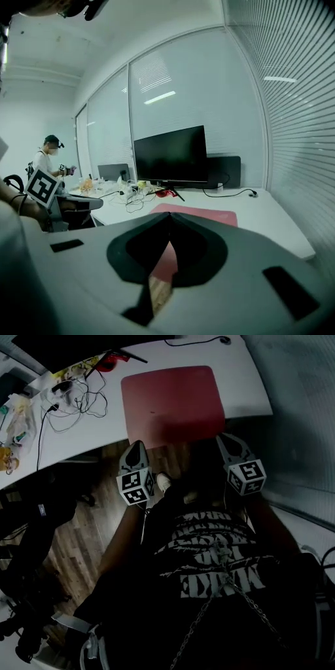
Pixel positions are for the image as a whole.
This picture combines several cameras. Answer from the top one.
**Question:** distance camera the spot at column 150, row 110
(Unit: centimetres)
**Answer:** 90.2 centimetres

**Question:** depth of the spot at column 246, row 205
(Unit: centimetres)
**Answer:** 44.6 centimetres

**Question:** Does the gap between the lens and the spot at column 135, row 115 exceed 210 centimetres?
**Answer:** nope

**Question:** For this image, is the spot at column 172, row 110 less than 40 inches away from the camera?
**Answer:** yep

